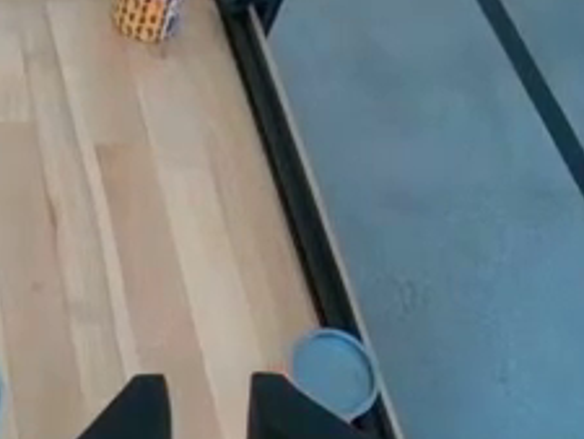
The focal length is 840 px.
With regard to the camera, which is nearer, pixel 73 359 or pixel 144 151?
pixel 73 359

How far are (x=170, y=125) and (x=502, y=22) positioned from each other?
1.888 meters

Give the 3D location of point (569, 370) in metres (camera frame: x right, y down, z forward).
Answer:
(0.554, 0.312, 1.853)

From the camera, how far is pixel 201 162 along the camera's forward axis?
71.1cm

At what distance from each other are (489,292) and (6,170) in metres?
1.414

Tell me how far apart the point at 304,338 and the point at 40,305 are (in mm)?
191

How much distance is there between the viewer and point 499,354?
1.809 m

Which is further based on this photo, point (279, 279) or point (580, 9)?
point (580, 9)

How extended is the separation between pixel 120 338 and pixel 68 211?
0.114 metres

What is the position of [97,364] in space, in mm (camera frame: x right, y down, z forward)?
(-138, 103, 581)

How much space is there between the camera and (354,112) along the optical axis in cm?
205.7

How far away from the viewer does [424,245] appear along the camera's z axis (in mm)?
1903

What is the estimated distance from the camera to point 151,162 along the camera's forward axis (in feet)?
2.276

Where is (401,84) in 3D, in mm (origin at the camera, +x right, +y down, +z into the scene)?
(249, -325, 2163)

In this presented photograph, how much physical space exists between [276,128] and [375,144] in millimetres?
1292

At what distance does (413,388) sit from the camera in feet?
5.546

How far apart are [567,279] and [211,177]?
1.450 m

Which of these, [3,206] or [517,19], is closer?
[3,206]

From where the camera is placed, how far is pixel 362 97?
82.46 inches

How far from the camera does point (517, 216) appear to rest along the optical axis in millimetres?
2044

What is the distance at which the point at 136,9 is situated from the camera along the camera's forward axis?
738 mm

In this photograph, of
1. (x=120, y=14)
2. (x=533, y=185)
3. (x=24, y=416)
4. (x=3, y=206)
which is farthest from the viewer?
(x=533, y=185)

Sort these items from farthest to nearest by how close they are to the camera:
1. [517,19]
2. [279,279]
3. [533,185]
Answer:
[517,19] > [533,185] > [279,279]
